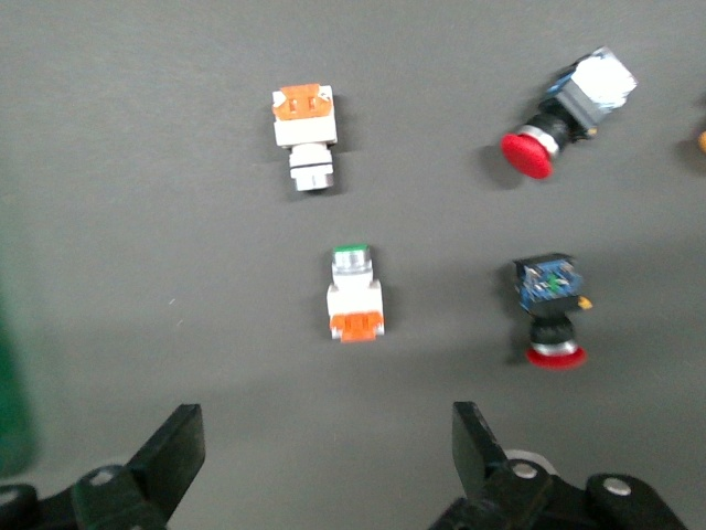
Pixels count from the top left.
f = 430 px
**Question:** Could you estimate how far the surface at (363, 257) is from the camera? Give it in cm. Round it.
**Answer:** 29

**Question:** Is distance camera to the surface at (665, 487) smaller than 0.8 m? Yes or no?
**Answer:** yes

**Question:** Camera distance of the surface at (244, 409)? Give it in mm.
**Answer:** 335

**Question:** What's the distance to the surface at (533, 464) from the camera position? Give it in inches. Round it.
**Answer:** 4

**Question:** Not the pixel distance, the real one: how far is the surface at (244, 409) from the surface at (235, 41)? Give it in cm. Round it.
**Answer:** 27

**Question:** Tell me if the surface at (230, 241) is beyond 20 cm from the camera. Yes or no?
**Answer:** yes

